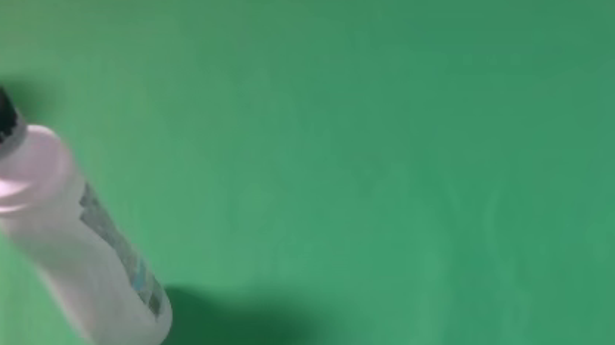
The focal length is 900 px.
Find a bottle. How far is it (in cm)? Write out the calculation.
Pixel: (68, 236)
Opposite edges: (20, 251), (93, 191)
Size in the image = sqrt((93 - 20)**2 + (251 - 191)**2) = 94 px
Physical size ~ 3.6 cm
Depth = focal length * physical size / size in the image = 900 * 3.6 / 94 = 34.5 cm
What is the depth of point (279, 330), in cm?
43.9
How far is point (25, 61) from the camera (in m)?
0.587
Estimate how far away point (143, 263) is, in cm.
40.9
